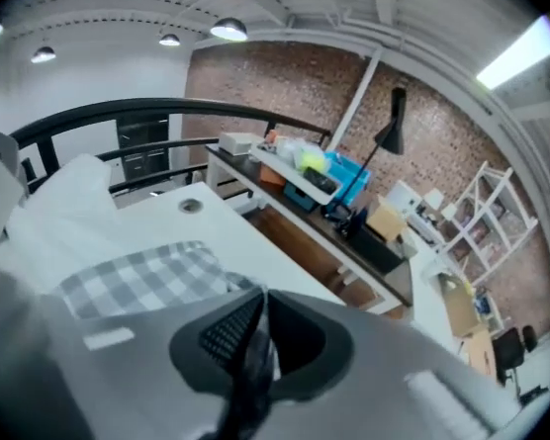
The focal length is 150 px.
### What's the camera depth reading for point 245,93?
9.1ft

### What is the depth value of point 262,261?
1.1ft

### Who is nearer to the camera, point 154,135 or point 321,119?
Point 321,119

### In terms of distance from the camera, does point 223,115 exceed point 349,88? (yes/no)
No

